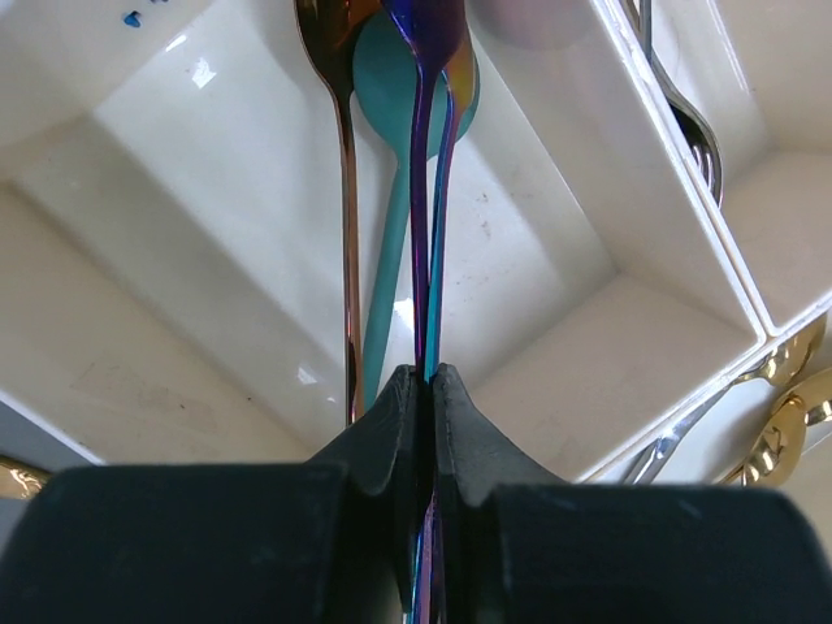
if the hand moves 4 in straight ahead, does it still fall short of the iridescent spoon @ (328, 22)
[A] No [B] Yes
A
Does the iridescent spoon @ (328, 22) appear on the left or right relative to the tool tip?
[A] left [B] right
A
